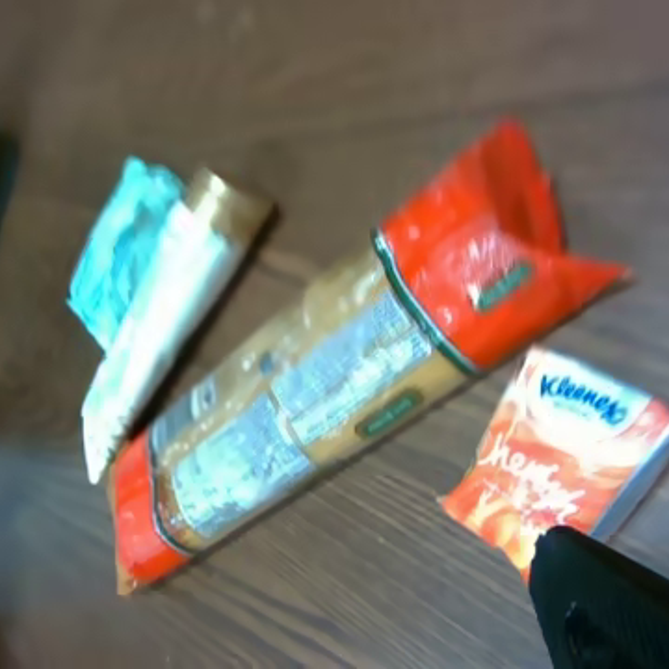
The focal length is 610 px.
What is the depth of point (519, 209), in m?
0.233
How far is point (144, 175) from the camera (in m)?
0.422
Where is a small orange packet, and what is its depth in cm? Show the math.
Pixel: (580, 443)
Edge pixels: (497, 546), (617, 382)
Apparent size = sqrt((617 - 497)^2 + (546 - 382)^2) = 203 px
Real size: about 7.0 cm
Depth = focal length * real size / apparent size = 610 * 7.0 / 203 = 21.0 cm
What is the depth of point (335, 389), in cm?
26.5
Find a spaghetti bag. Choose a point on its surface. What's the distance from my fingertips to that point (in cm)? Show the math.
Where the fingertips would meet: at (246, 553), depth: about 9.5 cm
Spaghetti bag: at (461, 285), depth: about 23.2 cm
Forward = object depth - fingertip depth = 23.2 - 9.5 = 13.7 cm
Right of the fingertips: about 8.3 cm
Down from the fingertips: about -5.3 cm
Distance = sqrt(forward^2 + right^2 + down^2) = sqrt(13.7^2 + 8.3^2 + (-5.3)^2) = 16.9 cm
